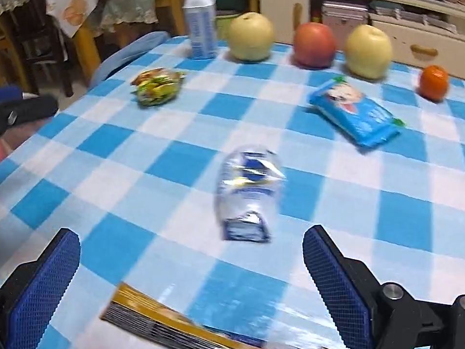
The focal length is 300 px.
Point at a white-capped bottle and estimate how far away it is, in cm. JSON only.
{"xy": [198, 0], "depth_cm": 44.6}
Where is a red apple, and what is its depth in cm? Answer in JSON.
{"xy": [314, 43], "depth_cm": 40.4}
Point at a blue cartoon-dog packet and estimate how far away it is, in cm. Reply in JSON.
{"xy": [341, 103], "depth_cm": 30.4}
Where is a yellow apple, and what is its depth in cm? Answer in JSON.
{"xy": [368, 46], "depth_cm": 35.6}
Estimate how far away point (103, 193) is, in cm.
28.4
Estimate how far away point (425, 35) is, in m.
0.979
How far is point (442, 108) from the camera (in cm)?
31.0
